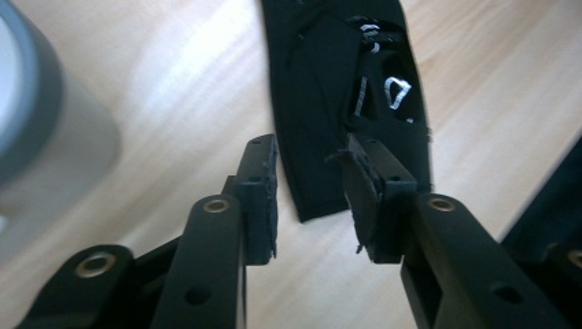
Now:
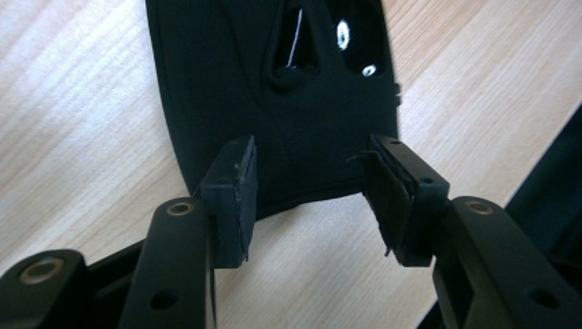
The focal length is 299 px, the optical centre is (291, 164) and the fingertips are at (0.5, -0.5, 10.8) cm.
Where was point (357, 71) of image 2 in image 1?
[401, 119]
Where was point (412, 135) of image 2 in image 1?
[441, 163]
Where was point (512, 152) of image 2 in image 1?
[517, 180]
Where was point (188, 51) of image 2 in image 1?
[295, 107]
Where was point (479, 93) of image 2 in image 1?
[490, 136]
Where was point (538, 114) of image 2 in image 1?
[536, 152]
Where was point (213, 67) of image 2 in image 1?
[309, 117]
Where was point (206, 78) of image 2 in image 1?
[305, 125]
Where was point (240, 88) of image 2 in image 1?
[326, 130]
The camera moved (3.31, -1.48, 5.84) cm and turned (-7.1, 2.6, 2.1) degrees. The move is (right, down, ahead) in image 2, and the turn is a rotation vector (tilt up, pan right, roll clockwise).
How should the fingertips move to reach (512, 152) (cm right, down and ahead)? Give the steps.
In image 1: (517, 180)
Lens distortion: small
With the camera's turn undone = (517, 180) rotated by (7.1, -2.6, -2.1) degrees = (497, 135)
Parallax in y = 135 - 152 = -17 px
Pixels from centre = 135 - 164 = -29 px
Depth = (focal length * move down - pixels from centre * move ahead) / parallax = (299 * (-1.48) - (-29) * 5.84) / (-17) = (-442.52 - (-169.36)) / (-17) = -273.16 / (-17) = 16.1 cm
Right of the camera ≈ 12.1 cm
Down from the camera ≈ -0.7 cm
From the fingertips = (right, down, depth) - fingertips = (12.1, -0.7, 16.1) - (0.5, -0.5, 10.8) = (11.6, -0.2, 5.3) cm
If I closed now, would that point be between the fingertips? no
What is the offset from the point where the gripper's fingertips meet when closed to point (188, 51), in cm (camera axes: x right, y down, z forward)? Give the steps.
In image 1: (295, 107)
Lens distortion: small
With the camera's turn undone = (295, 107) rotated by (7.1, -2.6, -2.1) degrees = (278, 68)
Parallax in x = 278 - 188 = 90 px
Pixels from centre = 278 - 291 = -13 px
Depth = (focal length * move right - pixels from centre * move ahead) / parallax = (299 * 3.31 - (-13) * 5.84) / 90 = (989.69 - (-75.92)) / 90 = 1065.61 / 90 = 11.8 cm
Right of the camera = (x - centre x) * depth / focal length = (188 - 291) * 11.8 / 299 = -4.1 cm
Down from the camera = (y - centre y) * depth / focal length = (51 - 164) * 11.8 / 299 = -4.5 cm
From the fingertips = (right, down, depth) - fingertips = (-4.1, -4.5, 11.8) - (0.5, -0.5, 10.8) = (-4.6, -4.0, 1.0) cm
If I closed now, would that point be between the fingertips? no
